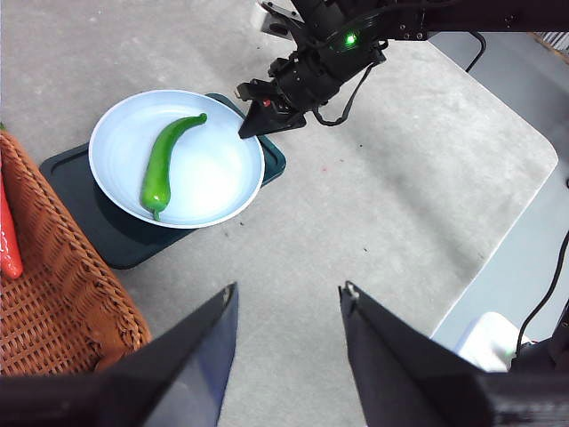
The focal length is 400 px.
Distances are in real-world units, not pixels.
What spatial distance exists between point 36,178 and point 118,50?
292mm

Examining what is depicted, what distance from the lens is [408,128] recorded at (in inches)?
27.21

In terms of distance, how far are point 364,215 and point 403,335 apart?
0.47m

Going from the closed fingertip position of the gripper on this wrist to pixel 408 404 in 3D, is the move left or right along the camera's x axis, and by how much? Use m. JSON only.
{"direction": "right", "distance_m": 0.023}

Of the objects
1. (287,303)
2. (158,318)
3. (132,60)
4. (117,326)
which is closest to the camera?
(117,326)

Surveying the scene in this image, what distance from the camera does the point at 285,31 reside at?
445 millimetres

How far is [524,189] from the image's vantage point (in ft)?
2.28

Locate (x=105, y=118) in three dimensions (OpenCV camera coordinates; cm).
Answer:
(-21.9, -11.3, 47.9)

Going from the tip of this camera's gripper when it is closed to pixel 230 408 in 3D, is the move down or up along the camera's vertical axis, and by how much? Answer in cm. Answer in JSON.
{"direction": "down", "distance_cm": 15.9}

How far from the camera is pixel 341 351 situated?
0.45 metres

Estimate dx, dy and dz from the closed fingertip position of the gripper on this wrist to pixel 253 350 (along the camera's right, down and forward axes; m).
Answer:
(-0.039, 0.115, 0.287)

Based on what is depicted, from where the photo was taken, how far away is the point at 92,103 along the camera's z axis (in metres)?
0.53

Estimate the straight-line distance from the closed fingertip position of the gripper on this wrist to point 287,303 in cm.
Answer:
33.4

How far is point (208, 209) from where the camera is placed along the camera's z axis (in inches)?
19.24

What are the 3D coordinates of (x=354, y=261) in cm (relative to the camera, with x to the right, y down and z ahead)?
(8.1, 6.1, 51.5)

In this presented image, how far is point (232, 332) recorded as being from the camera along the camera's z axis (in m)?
0.12

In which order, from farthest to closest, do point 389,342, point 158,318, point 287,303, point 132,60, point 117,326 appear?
1. point 132,60
2. point 287,303
3. point 158,318
4. point 117,326
5. point 389,342

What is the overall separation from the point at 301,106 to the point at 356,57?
8.3 cm

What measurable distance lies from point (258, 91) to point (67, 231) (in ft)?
0.82

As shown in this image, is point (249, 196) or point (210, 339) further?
point (249, 196)

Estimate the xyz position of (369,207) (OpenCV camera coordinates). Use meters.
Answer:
(0.111, -0.009, 0.572)

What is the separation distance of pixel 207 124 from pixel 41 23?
0.933ft

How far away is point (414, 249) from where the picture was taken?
0.56 metres

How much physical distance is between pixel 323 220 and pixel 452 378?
475 mm

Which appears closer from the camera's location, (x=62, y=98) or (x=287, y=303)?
(x=287, y=303)

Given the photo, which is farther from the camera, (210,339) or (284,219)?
(284,219)

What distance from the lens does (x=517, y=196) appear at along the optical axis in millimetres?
680
